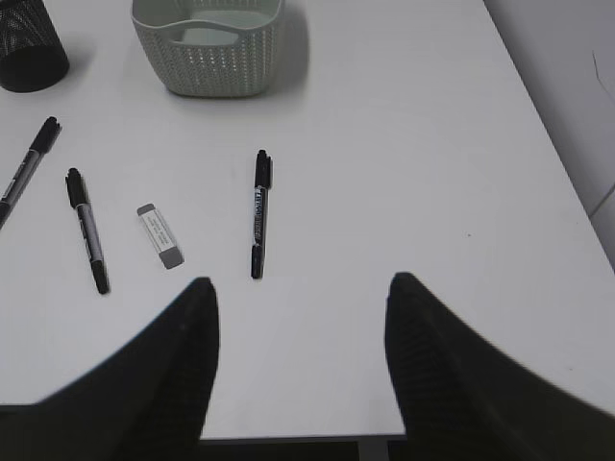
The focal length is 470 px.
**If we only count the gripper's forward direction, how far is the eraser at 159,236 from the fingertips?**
0.249m.

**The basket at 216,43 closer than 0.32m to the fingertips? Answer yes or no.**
No.

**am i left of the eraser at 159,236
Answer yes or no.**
No.

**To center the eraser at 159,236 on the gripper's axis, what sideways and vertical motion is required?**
0.116m left / 0.105m down.

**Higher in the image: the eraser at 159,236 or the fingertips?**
The eraser at 159,236.

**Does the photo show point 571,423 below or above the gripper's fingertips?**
Below.

